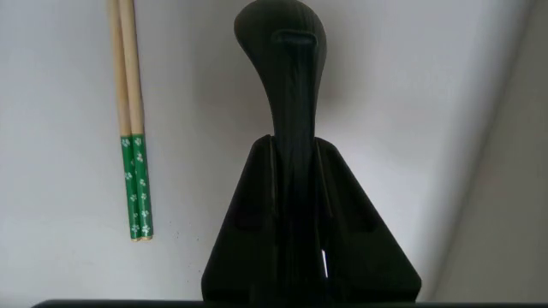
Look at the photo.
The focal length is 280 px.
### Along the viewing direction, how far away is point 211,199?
217 millimetres

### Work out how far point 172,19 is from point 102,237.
173 millimetres

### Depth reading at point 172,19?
188 millimetres

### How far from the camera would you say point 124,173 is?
201 millimetres

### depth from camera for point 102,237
217 millimetres

